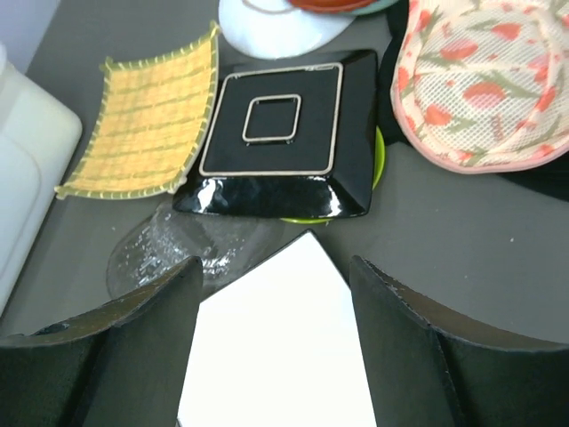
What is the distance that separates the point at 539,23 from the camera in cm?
28.5

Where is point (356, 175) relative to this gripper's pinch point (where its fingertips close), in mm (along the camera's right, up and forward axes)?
(72, 58, 177)

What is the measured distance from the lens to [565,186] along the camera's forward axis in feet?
0.969

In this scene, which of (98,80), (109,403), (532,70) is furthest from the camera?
(98,80)

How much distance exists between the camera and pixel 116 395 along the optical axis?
71mm

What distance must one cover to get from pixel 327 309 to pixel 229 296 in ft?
0.335

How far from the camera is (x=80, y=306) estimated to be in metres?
0.430

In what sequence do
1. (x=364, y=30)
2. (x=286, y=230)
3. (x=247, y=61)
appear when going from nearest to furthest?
1. (x=286, y=230)
2. (x=364, y=30)
3. (x=247, y=61)

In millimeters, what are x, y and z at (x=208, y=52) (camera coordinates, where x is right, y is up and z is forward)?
(-93, 201, 425)

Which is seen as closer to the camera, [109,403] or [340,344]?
[109,403]

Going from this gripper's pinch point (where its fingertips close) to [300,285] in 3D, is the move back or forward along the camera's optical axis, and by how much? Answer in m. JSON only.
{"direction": "forward", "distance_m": 0.187}

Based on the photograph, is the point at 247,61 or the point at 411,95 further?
the point at 247,61

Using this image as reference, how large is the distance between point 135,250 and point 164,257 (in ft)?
0.156

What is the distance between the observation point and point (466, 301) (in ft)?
1.006

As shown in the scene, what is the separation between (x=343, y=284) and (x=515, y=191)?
0.590ft

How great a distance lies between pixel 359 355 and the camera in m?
0.308

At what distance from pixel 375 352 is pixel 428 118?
0.260 m

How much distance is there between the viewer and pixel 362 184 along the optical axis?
32.4 cm

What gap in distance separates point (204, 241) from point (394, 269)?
19.8cm

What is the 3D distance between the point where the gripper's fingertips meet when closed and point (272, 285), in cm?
20.3

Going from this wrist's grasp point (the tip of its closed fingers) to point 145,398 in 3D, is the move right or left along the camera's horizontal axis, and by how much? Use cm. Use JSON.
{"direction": "left", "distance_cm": 3.1}

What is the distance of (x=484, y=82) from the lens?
11.21 inches

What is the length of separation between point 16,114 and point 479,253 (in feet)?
1.703

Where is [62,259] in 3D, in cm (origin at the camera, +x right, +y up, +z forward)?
(-29.4, -5.7, 45.8)

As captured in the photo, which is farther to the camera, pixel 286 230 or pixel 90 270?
pixel 90 270

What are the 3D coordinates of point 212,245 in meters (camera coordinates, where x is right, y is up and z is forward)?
(-0.077, -0.031, 0.376)

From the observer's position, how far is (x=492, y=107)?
28.2 centimetres
